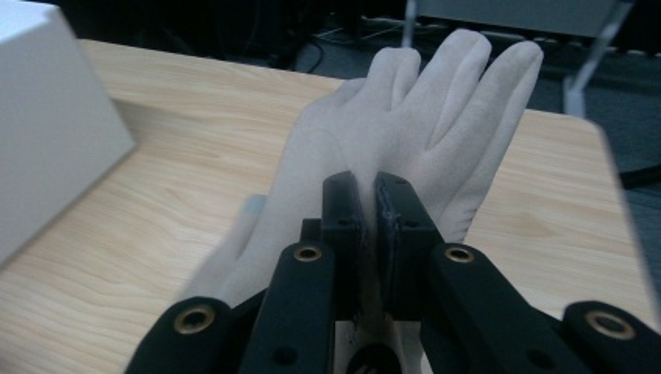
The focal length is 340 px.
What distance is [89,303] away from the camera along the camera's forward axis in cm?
25.5

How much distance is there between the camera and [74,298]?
25.8 cm

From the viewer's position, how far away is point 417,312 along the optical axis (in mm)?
75

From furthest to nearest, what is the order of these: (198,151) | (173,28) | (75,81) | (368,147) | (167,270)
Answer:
(173,28) → (198,151) → (75,81) → (167,270) → (368,147)

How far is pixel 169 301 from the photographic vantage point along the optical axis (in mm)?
254

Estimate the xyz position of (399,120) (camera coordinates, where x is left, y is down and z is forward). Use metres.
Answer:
(-0.022, -0.021, 0.105)

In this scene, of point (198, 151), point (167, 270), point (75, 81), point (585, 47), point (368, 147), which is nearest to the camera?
point (368, 147)

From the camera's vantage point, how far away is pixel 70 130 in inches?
11.91

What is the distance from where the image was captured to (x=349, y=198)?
8.2 cm

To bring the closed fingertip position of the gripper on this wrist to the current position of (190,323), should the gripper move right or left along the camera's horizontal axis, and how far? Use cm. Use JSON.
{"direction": "left", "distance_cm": 3.2}

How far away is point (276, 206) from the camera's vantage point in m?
0.109

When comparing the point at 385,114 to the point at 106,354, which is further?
the point at 106,354

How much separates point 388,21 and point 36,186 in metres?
2.010

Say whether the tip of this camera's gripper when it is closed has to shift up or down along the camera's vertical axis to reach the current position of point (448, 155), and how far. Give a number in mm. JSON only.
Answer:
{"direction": "up", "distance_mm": 18}

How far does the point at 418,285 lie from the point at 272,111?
376 mm

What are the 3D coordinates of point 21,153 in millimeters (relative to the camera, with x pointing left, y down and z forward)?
(247, -28, 270)

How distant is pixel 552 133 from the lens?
375 millimetres

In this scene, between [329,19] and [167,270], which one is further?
[329,19]

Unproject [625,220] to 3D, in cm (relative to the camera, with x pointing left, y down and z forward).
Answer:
(-25.8, 2.8, 29.2)

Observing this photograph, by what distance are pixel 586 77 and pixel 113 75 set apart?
1648 mm

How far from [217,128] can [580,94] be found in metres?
1.571

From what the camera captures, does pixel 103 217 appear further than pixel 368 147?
Yes

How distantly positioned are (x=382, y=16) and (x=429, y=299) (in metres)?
2.139

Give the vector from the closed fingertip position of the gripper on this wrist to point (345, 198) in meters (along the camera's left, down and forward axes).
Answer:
(0.005, -0.006, -0.030)

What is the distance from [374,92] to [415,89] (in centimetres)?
1.6

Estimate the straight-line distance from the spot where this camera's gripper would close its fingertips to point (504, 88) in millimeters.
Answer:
66

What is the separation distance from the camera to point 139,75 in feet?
1.605
